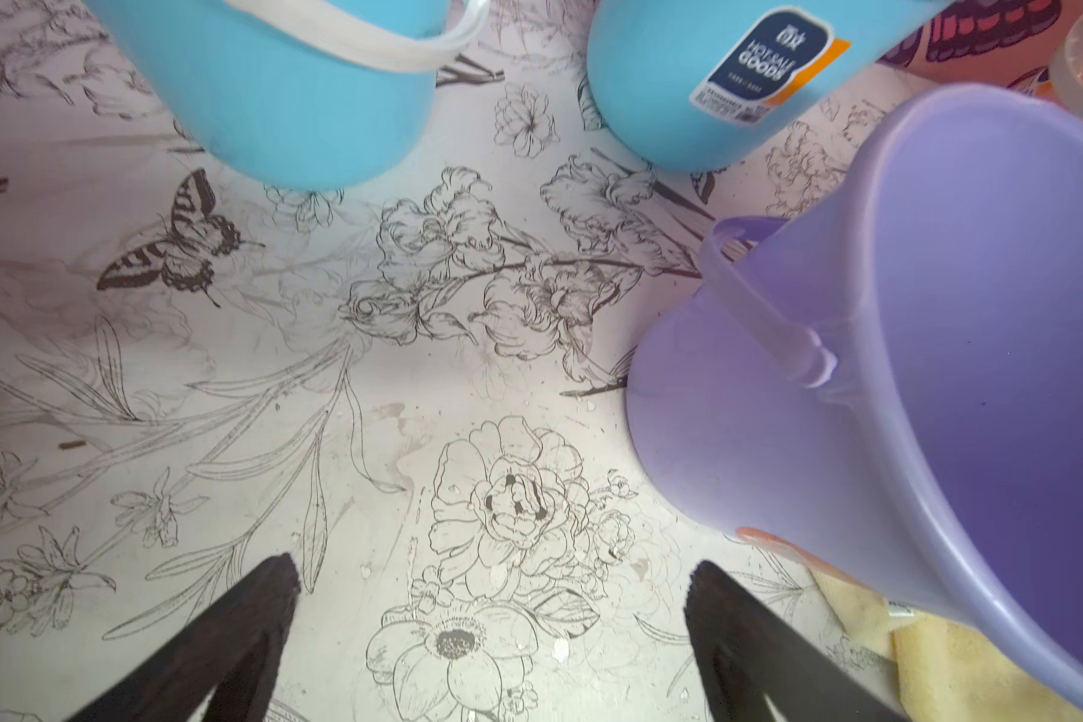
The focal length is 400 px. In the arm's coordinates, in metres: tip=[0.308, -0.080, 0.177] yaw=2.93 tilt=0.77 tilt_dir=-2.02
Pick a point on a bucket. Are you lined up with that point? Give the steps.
Bucket: at (857, 394)
Going straight down, the gripper lands at: (431, 518)
Gap right in the image ≈ 0.109 m
Gap up in the image ≈ 0.045 m
Image right, in the arm's axes = (cos(yaw), sin(yaw)) = (cos(2.93), sin(2.93)) = (-0.978, 0.210)
Image up, in the arm's axes = (-sin(yaw), cos(yaw)) = (-0.210, -0.978)
Move = gap right * image right + gap up * image up = 0.109 * (-0.978, 0.210) + 0.045 * (-0.210, -0.978) = (-0.116, -0.021) m
New position = tip + move = (0.308, -0.080) + (-0.116, -0.021) = (0.192, -0.101) m
Distance to move = sqrt((-0.116)^2 + (-0.021)^2) = 0.118 m
Lined up (within 0.02 m)? 0.118 >= 0.02, so no
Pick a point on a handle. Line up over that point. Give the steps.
Handle: at (805, 362)
Going straight down, the gripper lands at: (431, 518)
Gap right in the image ≈ 0.097 m
Gap up in the image ≈ 0.055 m
Image right, in the arm's axes = (cos(yaw), sin(yaw)) = (cos(2.93), sin(2.93)) = (-0.978, 0.210)
Image up, in the arm's axes = (-sin(yaw), cos(yaw)) = (-0.210, -0.978)
Move = gap right * image right + gap up * image up = 0.097 * (-0.978, 0.210) + 0.055 * (-0.210, -0.978) = (-0.106, -0.033) m
New position = tip + move = (0.308, -0.080) + (-0.106, -0.033) = (0.202, -0.113) m
Distance to move = sqrt((-0.106)^2 + (-0.033)^2) = 0.111 m
Lined up to begin with (within 0.02 m)? 0.111 >= 0.02, so no
